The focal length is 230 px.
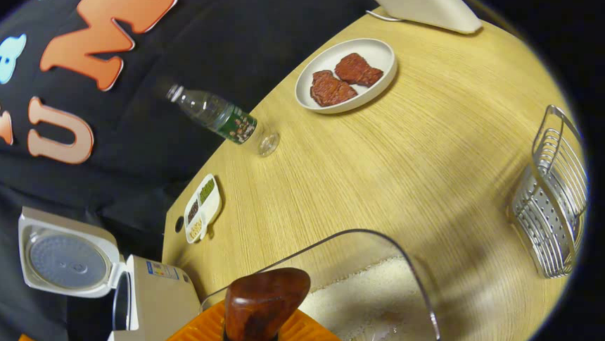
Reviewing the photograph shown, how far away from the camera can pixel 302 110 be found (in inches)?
16.00

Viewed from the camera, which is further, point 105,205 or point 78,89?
point 105,205

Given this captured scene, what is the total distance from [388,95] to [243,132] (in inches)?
9.13

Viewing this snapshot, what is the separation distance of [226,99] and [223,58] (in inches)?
5.41

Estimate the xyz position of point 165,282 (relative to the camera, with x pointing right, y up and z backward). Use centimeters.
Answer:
(-21.7, -20.7, -27.9)

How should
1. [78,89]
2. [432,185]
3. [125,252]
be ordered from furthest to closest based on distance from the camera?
[125,252] > [78,89] > [432,185]

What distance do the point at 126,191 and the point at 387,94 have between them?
2.975ft

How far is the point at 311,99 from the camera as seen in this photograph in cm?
37.8

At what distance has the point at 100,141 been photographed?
0.505 metres

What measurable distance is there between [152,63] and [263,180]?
0.452 meters

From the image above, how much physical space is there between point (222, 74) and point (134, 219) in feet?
2.643

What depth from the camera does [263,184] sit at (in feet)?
1.246

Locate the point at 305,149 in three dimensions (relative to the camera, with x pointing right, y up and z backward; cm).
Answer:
(0.6, 3.7, -34.9)

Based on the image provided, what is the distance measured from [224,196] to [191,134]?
301 mm

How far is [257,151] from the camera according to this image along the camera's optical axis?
1.318 ft

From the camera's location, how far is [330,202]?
0.265 m

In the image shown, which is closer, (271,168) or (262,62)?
(271,168)

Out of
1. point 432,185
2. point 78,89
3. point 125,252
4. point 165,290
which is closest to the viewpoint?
point 432,185

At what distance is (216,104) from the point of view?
32.6 cm

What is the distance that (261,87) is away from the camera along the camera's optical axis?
0.576 m

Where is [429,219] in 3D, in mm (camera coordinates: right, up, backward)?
(118, -44, -178)

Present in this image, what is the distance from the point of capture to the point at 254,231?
0.334m
